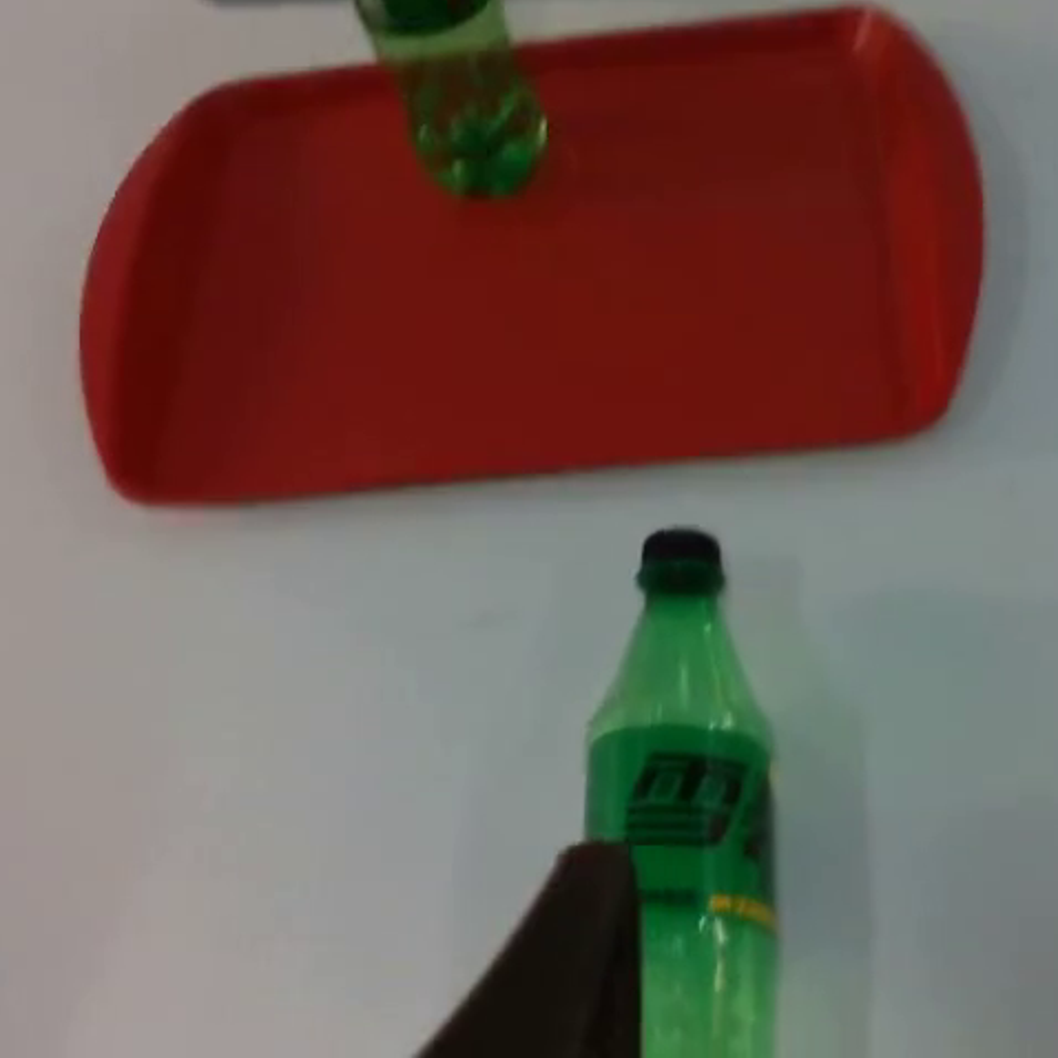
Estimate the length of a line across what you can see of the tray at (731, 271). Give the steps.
Physical size ≈ 38.4 cm
Edges: (84, 298), (979, 214)
Size in pixels = √((979 - 84)² + (298 - 214)²) = 899 px
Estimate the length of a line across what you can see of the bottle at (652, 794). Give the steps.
Physical size ≈ 5.6 cm
Edges: (588, 797), (770, 791)
Size in pixels = √((770 - 588)² + (797 - 791)²) = 182 px
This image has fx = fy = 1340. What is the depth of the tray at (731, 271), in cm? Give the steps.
Distance from the camera = focal length × physical size / size in pixels = 1340 × 38.4 / 899 = 57.2 cm
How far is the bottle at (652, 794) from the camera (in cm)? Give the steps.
Distance from the camera = focal length × physical size / size in pixels = 1340 × 5.6 / 182 = 41.2 cm
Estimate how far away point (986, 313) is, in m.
0.554
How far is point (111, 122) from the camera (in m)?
0.695
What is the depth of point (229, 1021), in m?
0.445
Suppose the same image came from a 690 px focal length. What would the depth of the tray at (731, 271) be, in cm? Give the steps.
Distance from the camera = focal length × physical size / size in pixels = 690 × 38.4 / 899 = 29.5 cm
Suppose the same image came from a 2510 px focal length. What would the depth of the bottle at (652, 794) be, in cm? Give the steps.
Distance from the camera = focal length × physical size / size in pixels = 2510 × 5.6 / 182 = 77.2 cm
